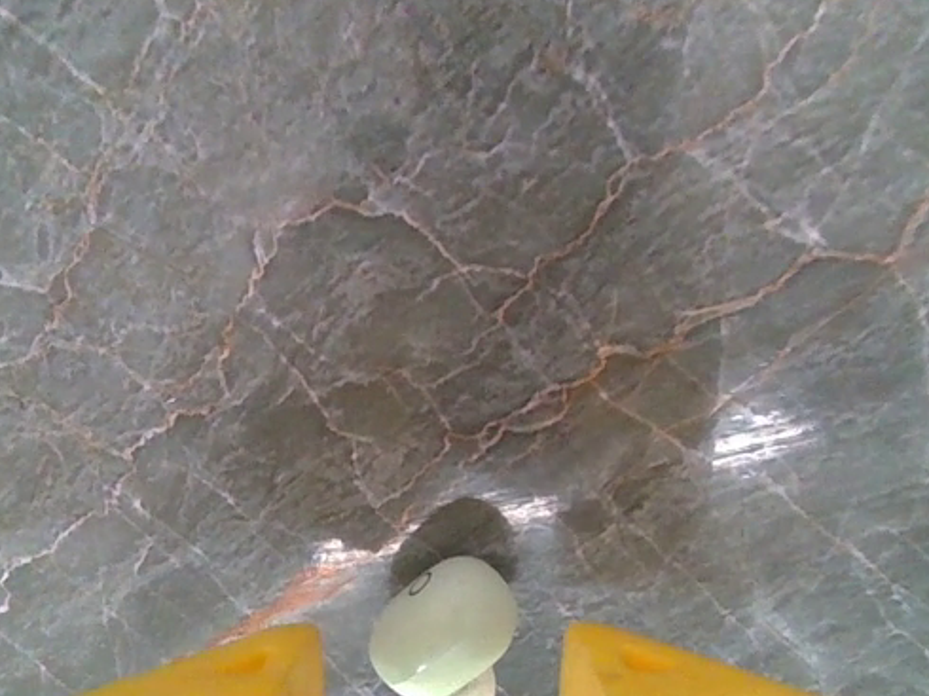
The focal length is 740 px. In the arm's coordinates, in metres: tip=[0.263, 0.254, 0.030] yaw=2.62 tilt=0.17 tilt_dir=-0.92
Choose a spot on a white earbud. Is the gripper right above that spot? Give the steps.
White earbud: pixel (442, 632)
Going straight down, the gripper lands at: (446, 639)
Offset right in the image ~ 0.000 m
Offset up in the image ~ 0.000 m
Image right, in the arm's axes = (cos(yaw), sin(yaw)) = (cos(2.62), sin(2.62)) = (-0.867, 0.498)
Image up, in the arm's axes = (-sin(yaw), cos(yaw)) = (-0.498, -0.867)
Move = offset right * image right + offset up * image up = 0.000 * (-0.867, 0.498) + 0.000 * (-0.498, -0.867) = (0.000, 0.000) m
Target = tip + move = (0.263, 0.254) + (0.000, 0.000) = (0.263, 0.254) m
Distance to move = sqrt(0.000**2 + 0.000**2) = 0.000 m
Lined up (within 0.02 m)? 0.000 < 0.02, so yes
